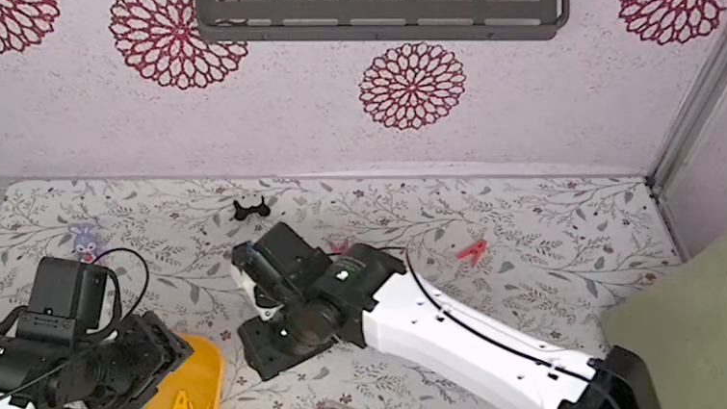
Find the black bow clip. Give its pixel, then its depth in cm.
(263, 209), 119.9 cm
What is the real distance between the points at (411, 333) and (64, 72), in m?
0.770
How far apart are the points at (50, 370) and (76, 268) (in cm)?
10.0
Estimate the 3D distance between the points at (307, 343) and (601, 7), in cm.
70.8
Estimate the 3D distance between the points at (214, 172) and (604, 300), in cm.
67.3
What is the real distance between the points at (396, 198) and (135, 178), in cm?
45.5
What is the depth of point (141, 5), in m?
1.030
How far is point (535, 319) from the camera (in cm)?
106.4
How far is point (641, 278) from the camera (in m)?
1.107
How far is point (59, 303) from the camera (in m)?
0.604
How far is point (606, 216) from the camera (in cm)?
119.9
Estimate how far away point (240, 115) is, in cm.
118.7
